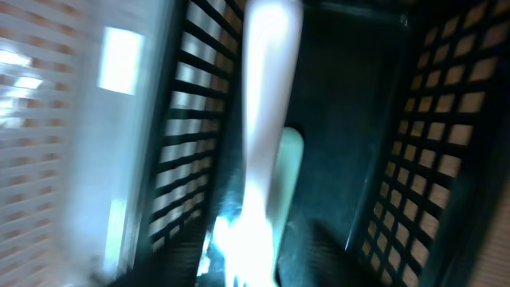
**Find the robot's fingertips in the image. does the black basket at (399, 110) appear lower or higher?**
The black basket at (399, 110) is higher in the image.

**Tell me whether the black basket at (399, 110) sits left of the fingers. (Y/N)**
N

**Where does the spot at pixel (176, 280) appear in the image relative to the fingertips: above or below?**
In the image, the spot at pixel (176, 280) is below the fingertips.

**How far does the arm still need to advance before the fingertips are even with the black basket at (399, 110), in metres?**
The black basket at (399, 110): 0.073 m.

